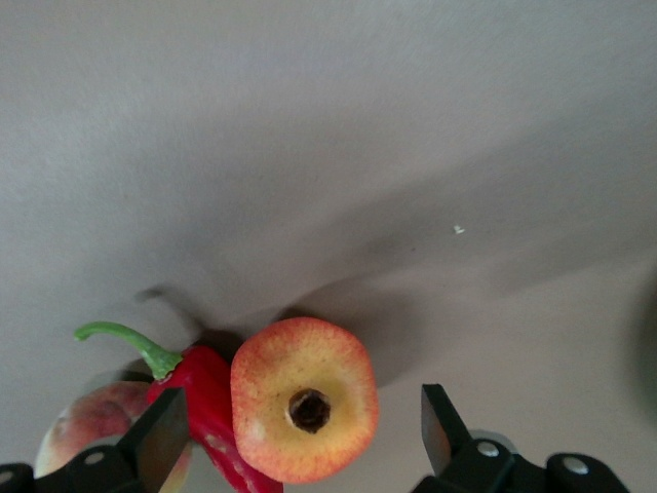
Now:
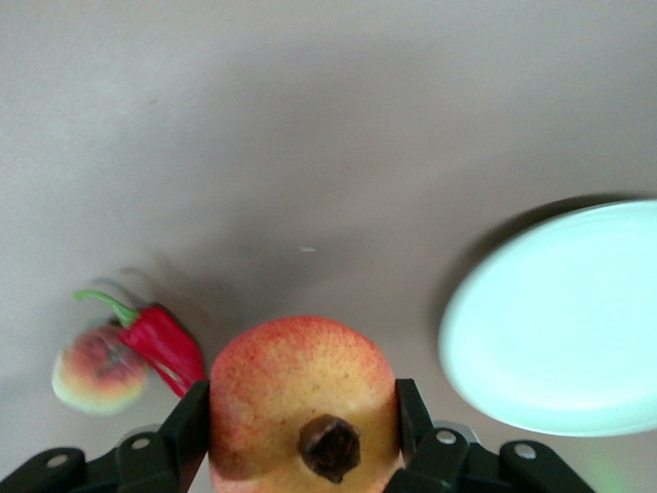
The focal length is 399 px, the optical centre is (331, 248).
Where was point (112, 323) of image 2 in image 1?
[127, 376]
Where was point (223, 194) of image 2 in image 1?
[330, 147]
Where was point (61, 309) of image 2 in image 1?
[45, 361]
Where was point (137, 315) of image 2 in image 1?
[176, 358]
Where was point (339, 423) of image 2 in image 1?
moved
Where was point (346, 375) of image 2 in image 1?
moved
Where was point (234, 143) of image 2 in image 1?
[359, 55]
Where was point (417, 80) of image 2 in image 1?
out of view
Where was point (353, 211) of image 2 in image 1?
[537, 160]
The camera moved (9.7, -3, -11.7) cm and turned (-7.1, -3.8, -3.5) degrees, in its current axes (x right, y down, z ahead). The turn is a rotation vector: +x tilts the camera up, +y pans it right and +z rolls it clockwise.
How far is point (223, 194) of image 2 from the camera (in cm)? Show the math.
Same point in image 1: (330, 147)
Lens distortion: small
Corrected for the turn = (330, 147) rotated by (7.1, 3.8, 3.5) degrees = (365, 93)
Parallax in x = 365 - 223 = 142 px
Pixels from centre = 365 - 331 = 34 px
Depth = (focal length × move right - pixels from centre × move ahead) / parallax = (399 × 9.7 - 34 × (-11.7)) / 142 = (3870.3 - (-397.8)) / 142 = 4268.1 / 142 = 30.1 cm
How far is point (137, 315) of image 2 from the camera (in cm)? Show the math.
Same point in image 1: (176, 358)
Lens distortion: small
Corrected for the turn = (176, 358) rotated by (7.1, 3.8, 3.5) degrees = (204, 296)
Parallax in x = 204 - 137 = 67 px
Pixels from centre = 204 - 331 = -127 px
Depth = (focal length × move right - pixels from centre × move ahead) / parallax = (399 × 9.7 - (-127) × (-11.7)) / 67 = (3870.3 - 1485.9) / 67 = 2384.4 / 67 = 35.6 cm
